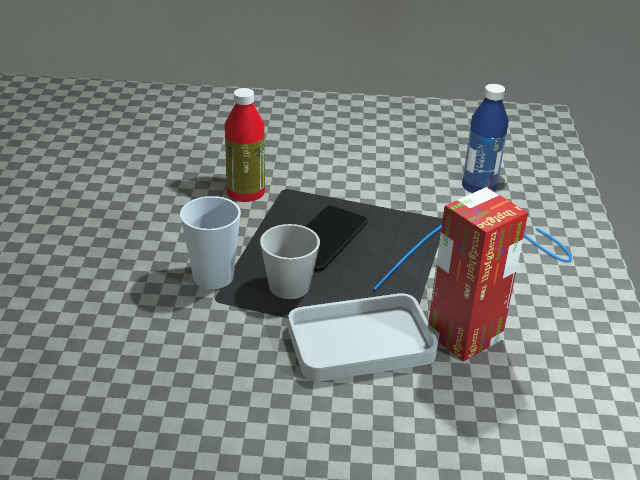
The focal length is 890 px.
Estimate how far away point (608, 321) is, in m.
1.201
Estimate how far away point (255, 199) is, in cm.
141.1
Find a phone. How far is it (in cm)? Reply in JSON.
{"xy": [334, 232], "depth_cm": 133.4}
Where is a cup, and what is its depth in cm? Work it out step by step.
Location: (289, 271)
Edges: (290, 224), (290, 298)
Size in pixels = 298 - 224 = 74 px
Actual size ~ 10.2 cm
Distance = focal length * actual size / size in pixels = 890 * 10.2 / 74 = 122.7 cm
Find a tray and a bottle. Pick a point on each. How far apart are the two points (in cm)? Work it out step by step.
Tray: pixel (361, 337), depth ~ 115.4 cm
Bottle: pixel (245, 149), depth ~ 135.2 cm
Difference in the image plane ~ 31.4 cm
Depth difference = 135.2 - 115.4 = 19.8 cm
Straight-line distance = sqrt(difference in the image plane**2 + depth difference**2) = sqrt(31.4**2 + 19.8**2) = 37.1 cm
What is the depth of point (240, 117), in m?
1.332
